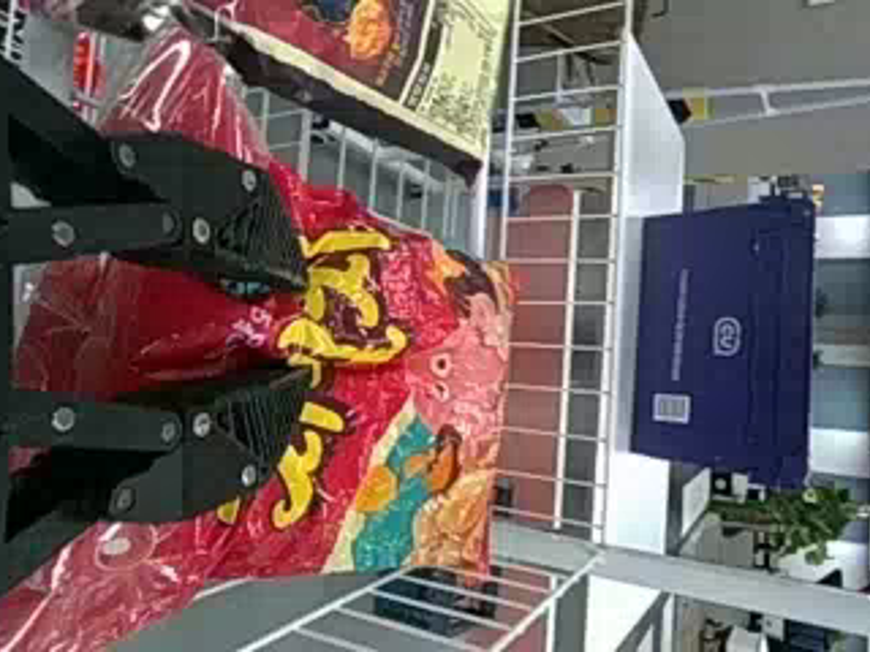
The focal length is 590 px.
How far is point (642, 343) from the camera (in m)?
1.22
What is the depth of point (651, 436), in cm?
117.8
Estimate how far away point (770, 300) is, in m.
1.09
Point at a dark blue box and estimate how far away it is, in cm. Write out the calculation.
Location: (727, 256)
Endpoints: (719, 469), (728, 211)
Span in the image = √((728 - 719)² + (469 - 211)²) = 258 px
True span ≈ 49.6 cm
Distance from the camera = focal length · true span / span in the image = 590 · 49.6 / 258 = 113.4 cm
